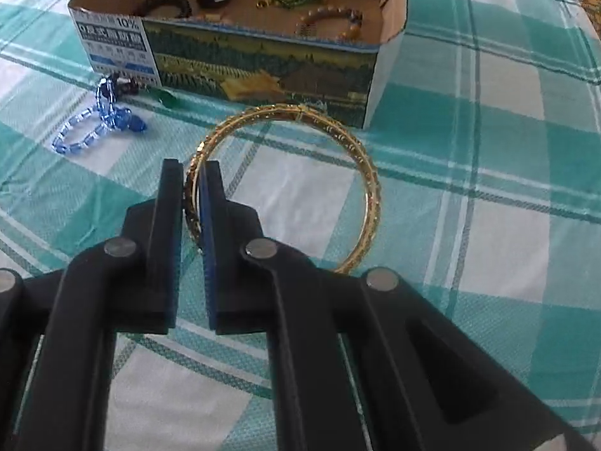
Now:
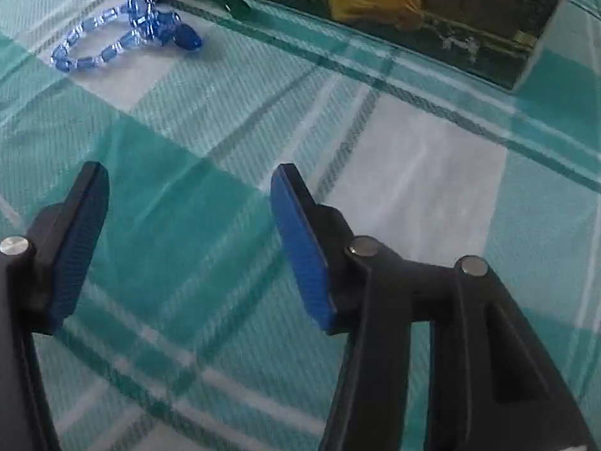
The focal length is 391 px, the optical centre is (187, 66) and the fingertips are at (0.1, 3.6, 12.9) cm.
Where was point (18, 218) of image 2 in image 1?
[48, 246]
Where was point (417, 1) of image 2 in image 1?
[277, 84]
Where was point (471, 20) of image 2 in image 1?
[316, 90]
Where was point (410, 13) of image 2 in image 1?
[275, 91]
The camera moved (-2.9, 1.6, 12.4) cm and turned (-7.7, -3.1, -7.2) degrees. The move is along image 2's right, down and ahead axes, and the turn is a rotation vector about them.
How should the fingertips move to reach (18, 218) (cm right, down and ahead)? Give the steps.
Same point in image 1: (48, 246)
Lens distortion: too large to triangulate
Depth ≈ 15.4 cm
Right of the camera ≈ -7.6 cm
Down from the camera ≈ 6.8 cm
Offset = (right, down, depth) - fingertips = (-7.6, 6.8, 15.4) - (0.1, 3.6, 12.9) = (-7.7, 3.2, 2.5) cm
Between the fingers? no
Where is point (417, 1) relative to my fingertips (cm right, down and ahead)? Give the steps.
Same point in image 1: (277, 84)
Lens distortion: too large to triangulate
Depth ≈ 16.8 cm
Right of the camera ≈ 11.4 cm
Down from the camera ≈ -3.2 cm
Offset = (right, down, depth) - fingertips = (11.4, -3.2, 16.8) - (0.1, 3.6, 12.9) = (11.3, -6.8, 3.9) cm
Between the fingers? no
